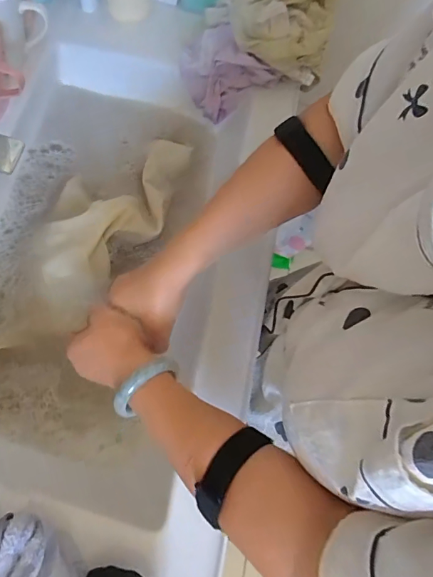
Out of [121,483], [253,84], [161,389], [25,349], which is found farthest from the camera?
[253,84]

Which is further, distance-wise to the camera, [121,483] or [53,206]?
[53,206]

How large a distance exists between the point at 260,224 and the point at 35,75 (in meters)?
0.432

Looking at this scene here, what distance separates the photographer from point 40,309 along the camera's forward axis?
51.4 cm

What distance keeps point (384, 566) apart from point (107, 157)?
22.51 inches

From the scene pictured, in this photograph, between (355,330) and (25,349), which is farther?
(25,349)

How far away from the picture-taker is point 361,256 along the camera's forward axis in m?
0.284

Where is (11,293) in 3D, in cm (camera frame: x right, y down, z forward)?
(-29.0, 0.3, 51.3)

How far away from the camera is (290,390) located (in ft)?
1.033

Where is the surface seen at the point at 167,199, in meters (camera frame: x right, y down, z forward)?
(-0.089, -0.144, 0.625)

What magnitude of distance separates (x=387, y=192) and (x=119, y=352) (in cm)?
24.8

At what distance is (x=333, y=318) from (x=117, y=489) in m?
0.297

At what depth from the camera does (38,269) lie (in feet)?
1.745

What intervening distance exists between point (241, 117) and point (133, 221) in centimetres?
25.4

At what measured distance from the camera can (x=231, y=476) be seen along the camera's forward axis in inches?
12.56

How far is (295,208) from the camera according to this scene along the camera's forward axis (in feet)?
1.335

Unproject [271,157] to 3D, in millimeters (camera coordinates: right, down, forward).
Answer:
(40, -123, 385)

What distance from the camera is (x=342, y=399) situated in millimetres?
261

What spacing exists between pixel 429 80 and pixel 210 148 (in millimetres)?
441

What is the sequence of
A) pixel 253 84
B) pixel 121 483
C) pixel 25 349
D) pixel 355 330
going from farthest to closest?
pixel 253 84
pixel 25 349
pixel 121 483
pixel 355 330

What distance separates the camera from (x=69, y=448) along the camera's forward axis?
47.3cm

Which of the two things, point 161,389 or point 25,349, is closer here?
point 161,389

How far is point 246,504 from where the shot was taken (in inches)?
11.98
